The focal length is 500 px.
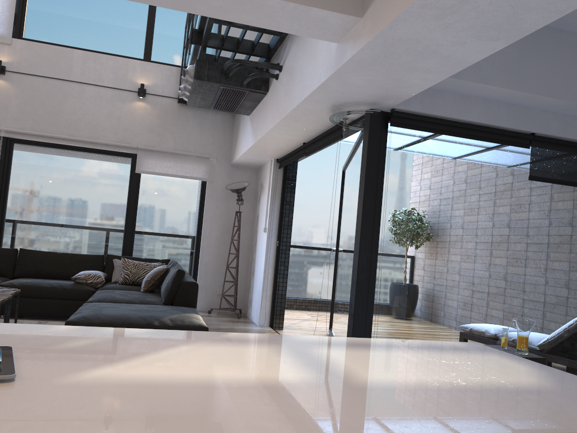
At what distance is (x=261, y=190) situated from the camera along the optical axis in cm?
671

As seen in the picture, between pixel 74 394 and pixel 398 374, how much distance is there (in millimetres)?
708

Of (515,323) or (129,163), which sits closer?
(515,323)

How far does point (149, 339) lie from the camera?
4.31 feet

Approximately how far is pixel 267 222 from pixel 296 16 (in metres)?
3.62

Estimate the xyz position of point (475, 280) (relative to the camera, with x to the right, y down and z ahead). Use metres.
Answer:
(1.47, 0.44, 3.93)

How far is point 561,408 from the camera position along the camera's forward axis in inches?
39.5

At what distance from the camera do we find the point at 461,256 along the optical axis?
3905mm

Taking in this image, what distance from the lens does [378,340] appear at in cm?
162

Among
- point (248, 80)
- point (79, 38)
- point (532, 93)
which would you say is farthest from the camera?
point (79, 38)

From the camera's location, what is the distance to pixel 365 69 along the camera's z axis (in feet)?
9.52

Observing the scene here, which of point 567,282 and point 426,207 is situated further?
point 567,282

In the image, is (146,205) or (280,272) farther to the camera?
(146,205)

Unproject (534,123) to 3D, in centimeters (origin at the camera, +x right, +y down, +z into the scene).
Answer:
(192, -79, 391)

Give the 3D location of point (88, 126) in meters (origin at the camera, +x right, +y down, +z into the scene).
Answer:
(-2.61, -1.27, 6.52)

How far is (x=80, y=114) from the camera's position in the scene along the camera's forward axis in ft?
21.3

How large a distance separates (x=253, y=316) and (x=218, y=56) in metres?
3.20

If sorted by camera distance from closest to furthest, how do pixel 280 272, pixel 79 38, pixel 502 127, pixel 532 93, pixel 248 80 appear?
pixel 532 93, pixel 502 127, pixel 248 80, pixel 280 272, pixel 79 38

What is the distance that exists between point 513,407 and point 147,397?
0.70m

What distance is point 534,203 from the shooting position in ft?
13.4

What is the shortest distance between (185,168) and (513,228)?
4.34 meters

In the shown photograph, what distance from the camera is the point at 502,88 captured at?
353 centimetres

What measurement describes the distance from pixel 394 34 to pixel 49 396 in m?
2.19
